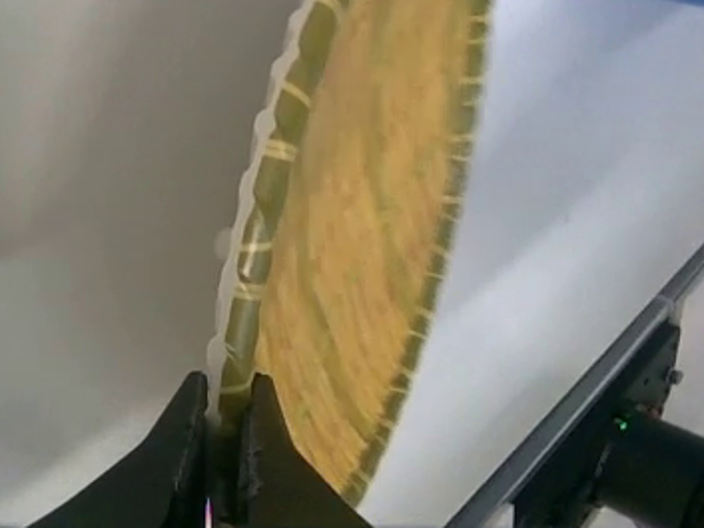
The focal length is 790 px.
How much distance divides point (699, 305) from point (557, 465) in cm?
20.3

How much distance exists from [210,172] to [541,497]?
32.0 centimetres

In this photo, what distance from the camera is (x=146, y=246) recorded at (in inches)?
7.35

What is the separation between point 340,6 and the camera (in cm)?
12.7

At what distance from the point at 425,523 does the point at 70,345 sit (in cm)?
23.3

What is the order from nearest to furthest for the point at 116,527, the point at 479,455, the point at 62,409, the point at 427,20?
1. the point at 116,527
2. the point at 62,409
3. the point at 427,20
4. the point at 479,455

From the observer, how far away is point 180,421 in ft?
0.364

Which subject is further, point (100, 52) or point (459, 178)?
point (459, 178)

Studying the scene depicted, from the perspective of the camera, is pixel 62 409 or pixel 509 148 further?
pixel 509 148

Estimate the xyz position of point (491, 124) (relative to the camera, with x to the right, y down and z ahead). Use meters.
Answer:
(0.050, -0.051, 0.296)

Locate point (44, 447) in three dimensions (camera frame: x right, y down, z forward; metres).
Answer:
(-0.074, 0.044, 0.180)

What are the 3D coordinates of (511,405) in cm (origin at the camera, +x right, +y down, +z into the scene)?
(7.8, 7.0, 39.5)

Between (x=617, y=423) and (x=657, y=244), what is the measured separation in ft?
0.359

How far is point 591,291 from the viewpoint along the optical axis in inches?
16.94

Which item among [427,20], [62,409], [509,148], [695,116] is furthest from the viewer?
[695,116]

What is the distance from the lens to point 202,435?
4.28 inches

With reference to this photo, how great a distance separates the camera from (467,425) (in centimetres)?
36.3

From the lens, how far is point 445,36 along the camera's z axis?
219mm

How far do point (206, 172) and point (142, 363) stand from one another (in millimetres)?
52

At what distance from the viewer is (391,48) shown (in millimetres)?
200

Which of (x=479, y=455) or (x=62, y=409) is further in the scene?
(x=479, y=455)

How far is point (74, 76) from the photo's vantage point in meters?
0.158

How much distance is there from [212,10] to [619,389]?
38.4 cm
